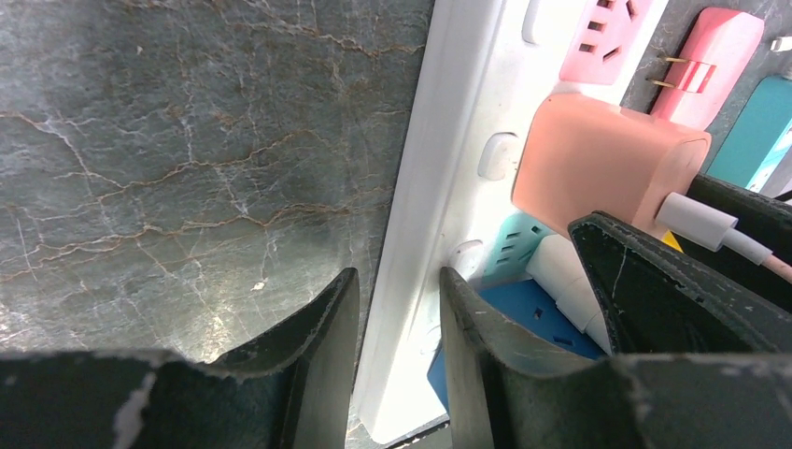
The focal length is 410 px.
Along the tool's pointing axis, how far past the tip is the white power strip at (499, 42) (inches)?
That'd be 1.0 inches.

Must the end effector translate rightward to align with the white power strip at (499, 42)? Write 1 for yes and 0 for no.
1

